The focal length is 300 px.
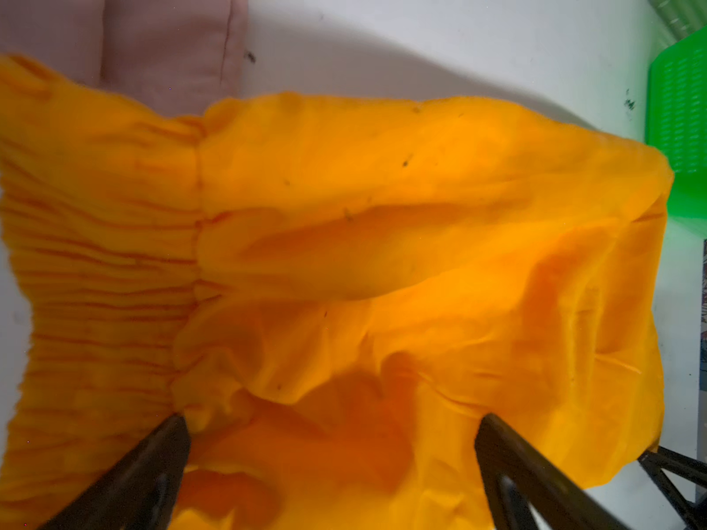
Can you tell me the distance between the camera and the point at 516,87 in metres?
0.253

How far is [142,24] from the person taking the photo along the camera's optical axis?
0.104 metres

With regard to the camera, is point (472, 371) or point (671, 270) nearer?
point (472, 371)

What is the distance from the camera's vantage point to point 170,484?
0.273ft

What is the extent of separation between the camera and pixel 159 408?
115mm

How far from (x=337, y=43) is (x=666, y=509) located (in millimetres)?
705

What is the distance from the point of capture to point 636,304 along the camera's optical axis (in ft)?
0.894

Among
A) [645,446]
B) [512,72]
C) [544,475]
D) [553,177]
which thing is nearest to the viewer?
[544,475]

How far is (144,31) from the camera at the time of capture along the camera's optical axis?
0.105m

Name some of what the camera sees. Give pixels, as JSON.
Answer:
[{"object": "orange shorts", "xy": [366, 229]}]

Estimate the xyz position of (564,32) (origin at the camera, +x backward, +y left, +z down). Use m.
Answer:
(-0.295, -0.198, -0.207)

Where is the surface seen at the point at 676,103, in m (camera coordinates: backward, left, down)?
(-0.378, -0.378, -0.178)

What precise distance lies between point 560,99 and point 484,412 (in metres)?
0.275

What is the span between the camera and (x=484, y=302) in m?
0.190

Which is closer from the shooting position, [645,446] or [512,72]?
[512,72]

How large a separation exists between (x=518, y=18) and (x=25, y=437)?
0.385m

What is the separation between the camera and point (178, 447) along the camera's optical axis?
8.8cm

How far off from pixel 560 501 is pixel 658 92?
0.530m
